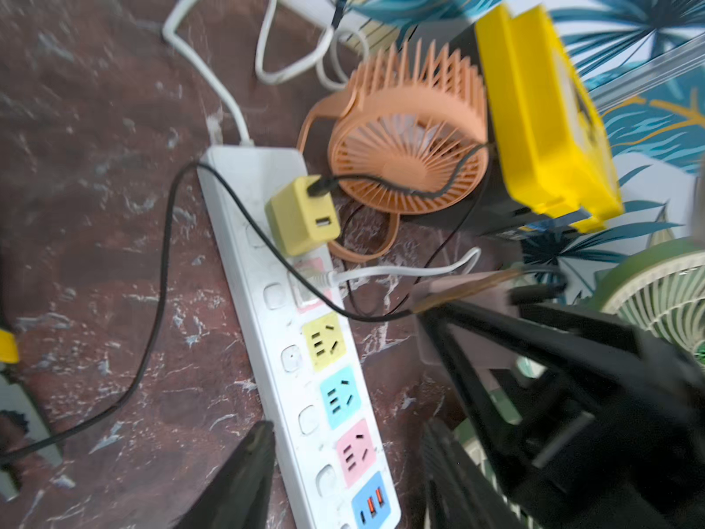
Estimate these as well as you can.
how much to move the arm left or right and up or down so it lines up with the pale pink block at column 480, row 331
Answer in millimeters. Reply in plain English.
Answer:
58 mm to the right and 6 mm up, roughly.
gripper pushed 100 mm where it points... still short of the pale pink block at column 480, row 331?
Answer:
no
